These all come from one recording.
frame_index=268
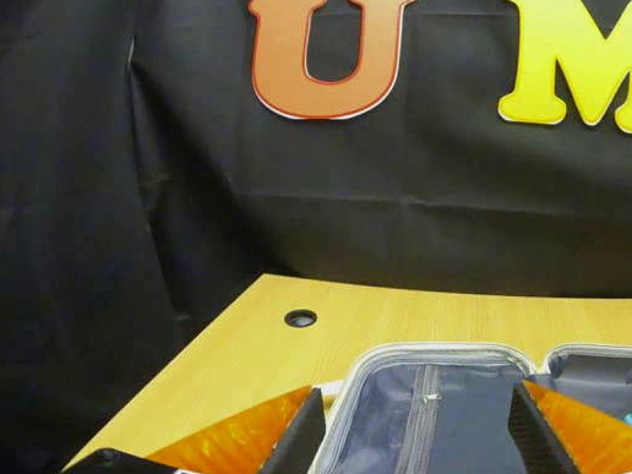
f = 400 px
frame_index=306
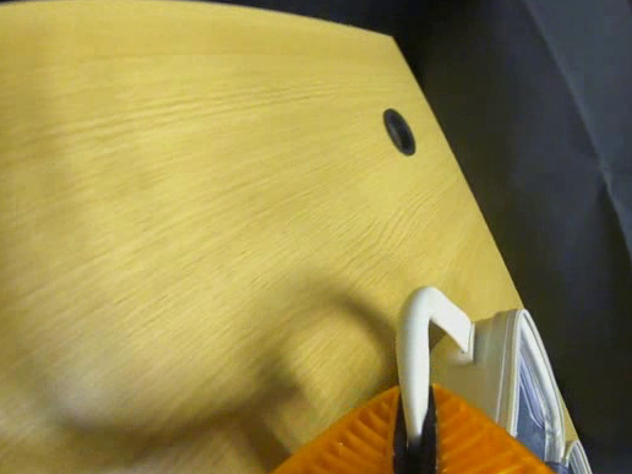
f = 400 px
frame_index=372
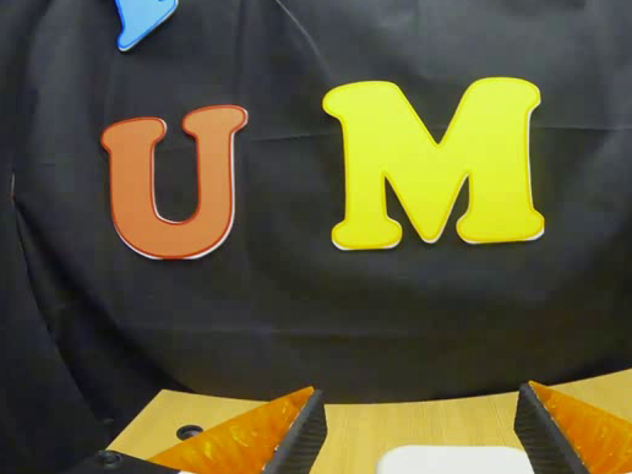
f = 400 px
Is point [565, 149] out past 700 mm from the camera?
No.
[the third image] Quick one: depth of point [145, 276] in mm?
686
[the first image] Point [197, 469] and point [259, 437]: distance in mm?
27
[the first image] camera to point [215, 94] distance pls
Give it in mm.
644
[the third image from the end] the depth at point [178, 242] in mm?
774
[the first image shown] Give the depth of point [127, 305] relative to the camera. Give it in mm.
693
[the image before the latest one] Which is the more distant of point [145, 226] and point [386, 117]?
point [386, 117]
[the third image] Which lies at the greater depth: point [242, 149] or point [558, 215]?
point [242, 149]
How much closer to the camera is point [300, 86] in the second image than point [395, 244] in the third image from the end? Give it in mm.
404
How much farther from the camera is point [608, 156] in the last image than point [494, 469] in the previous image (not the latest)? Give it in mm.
389
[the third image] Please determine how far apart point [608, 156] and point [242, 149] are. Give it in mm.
586
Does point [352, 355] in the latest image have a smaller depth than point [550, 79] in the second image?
No.
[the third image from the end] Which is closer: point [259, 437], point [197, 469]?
point [197, 469]
